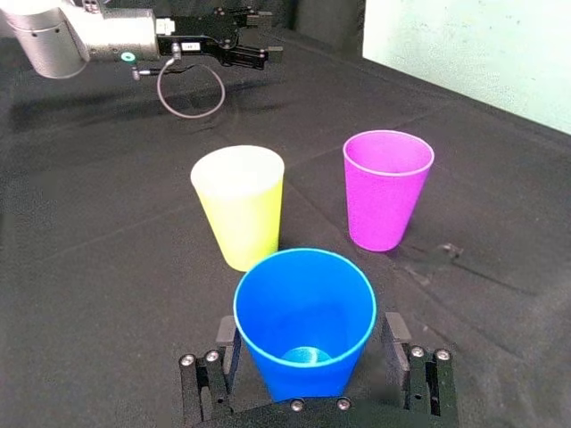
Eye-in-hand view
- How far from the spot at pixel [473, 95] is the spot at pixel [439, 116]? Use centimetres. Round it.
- approx. 41 cm
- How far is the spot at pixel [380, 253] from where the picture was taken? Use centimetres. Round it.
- approx. 29 cm
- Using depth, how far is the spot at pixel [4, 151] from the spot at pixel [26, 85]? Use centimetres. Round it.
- approx. 26 cm
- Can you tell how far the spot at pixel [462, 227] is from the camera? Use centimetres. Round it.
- approx. 31 cm
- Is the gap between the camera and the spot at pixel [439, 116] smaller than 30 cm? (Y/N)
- N
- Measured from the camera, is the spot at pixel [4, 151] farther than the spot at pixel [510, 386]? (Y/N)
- Y
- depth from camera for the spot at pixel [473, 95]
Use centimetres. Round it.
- approx. 79 cm
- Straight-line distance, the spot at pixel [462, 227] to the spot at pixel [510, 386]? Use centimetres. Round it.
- approx. 14 cm
